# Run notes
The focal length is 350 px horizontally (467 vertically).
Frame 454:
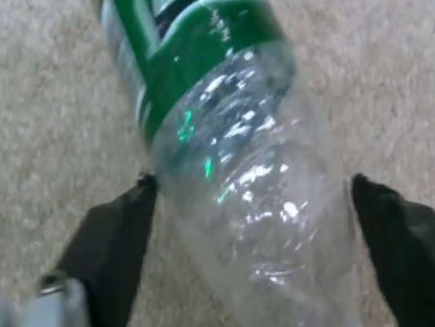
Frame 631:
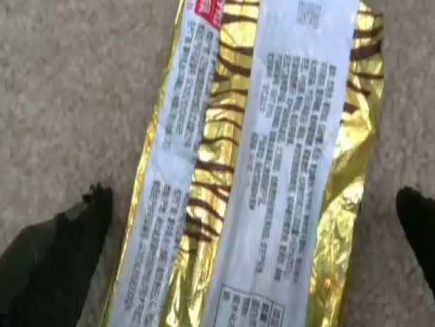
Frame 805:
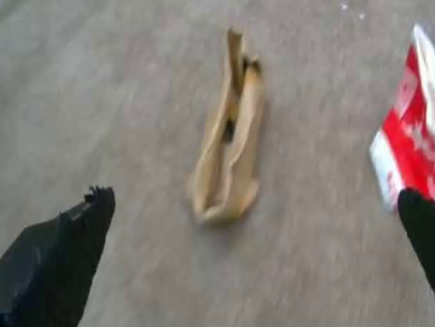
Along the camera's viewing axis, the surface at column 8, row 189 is 0.42 m out.
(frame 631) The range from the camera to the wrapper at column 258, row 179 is 0.12 m.
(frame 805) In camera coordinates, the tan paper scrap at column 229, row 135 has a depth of 0.36 m.
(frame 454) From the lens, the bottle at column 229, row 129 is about 0.10 m away.
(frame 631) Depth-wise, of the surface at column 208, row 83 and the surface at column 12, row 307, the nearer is the surface at column 12, row 307.
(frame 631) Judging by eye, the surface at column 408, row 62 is 0.13 m from the camera.
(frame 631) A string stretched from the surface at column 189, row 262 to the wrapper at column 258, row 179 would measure 0.03 m.
